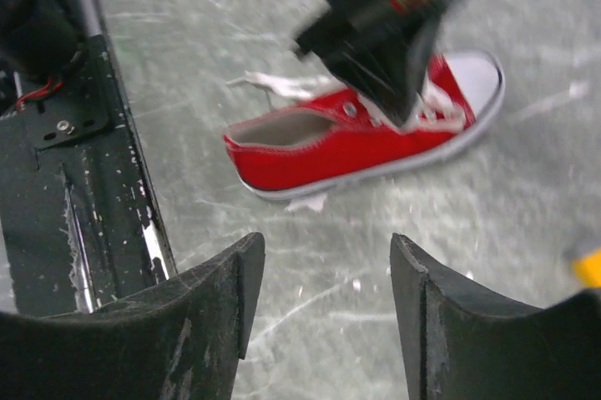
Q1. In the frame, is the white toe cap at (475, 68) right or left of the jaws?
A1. right

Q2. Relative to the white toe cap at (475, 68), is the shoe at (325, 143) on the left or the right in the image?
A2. left

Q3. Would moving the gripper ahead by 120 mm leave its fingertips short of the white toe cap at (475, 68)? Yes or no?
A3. yes

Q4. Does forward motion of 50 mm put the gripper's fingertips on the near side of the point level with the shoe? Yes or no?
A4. yes

